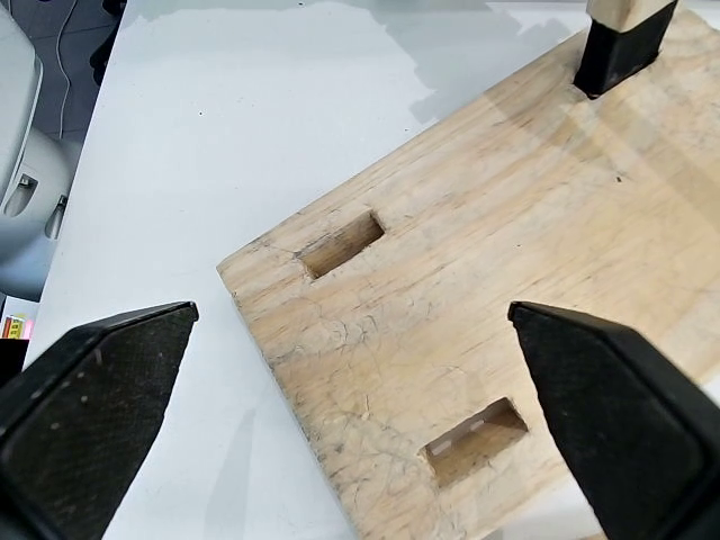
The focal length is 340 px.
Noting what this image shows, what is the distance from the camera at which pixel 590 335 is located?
79 millimetres
